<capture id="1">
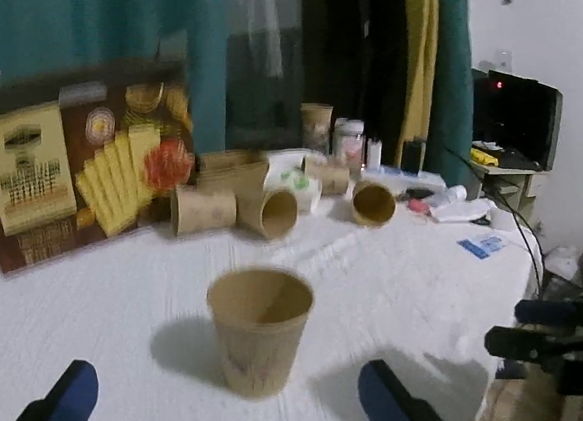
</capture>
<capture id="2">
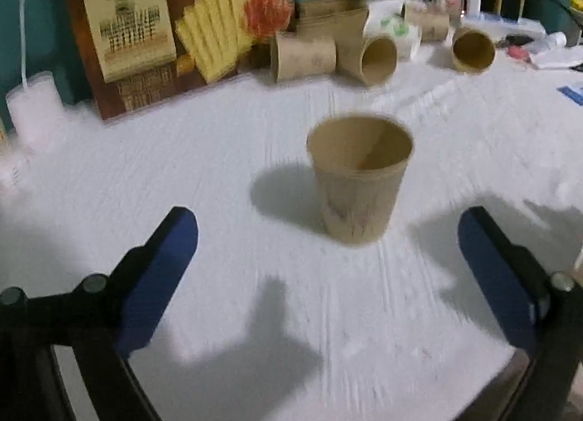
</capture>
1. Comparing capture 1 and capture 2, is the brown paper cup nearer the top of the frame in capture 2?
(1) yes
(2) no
1
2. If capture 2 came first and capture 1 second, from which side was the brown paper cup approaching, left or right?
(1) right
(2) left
1
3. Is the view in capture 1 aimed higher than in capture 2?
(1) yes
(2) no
1
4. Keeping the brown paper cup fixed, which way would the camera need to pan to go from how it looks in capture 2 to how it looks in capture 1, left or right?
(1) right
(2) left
1
